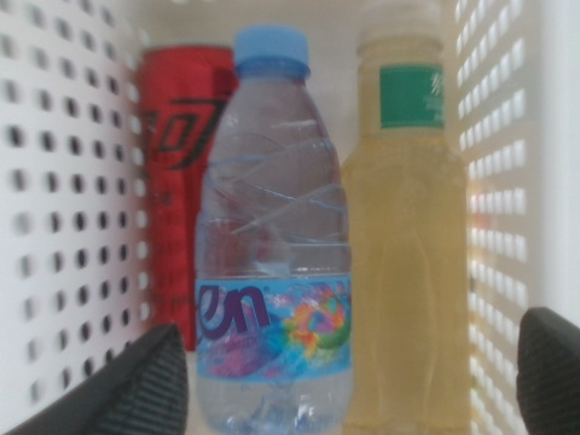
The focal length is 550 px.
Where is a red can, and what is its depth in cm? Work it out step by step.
Pixel: (187, 82)
Edges: (187, 46), (187, 348)
Size in the image = 348 - 46 = 302 px
Physical size ≈ 13.6 cm
Distance from the camera = focal length · physical size / size in the image = 550 · 13.6 / 302 = 24.8 cm
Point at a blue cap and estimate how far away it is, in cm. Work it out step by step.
Pixel: (265, 41)
Edges: (234, 44), (307, 46)
Size in the image = √((307 - 234)² + (46 - 44)²) = 73 px
Physical size ≈ 2.9 cm
Distance from the camera = focal length · physical size / size in the image = 550 · 2.9 / 73 = 21.8 cm
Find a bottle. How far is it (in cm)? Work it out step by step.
Pixel: (273, 248)
Edges: (197, 230), (347, 228)
Size in the image = √((347 - 197)² + (230 - 228)²) = 150 px
Physical size ≈ 5.9 cm
Distance from the camera = focal length · physical size / size in the image = 550 · 5.9 / 150 = 21.6 cm
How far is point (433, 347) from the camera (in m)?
0.231
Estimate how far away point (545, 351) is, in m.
0.105
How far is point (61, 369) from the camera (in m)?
0.205
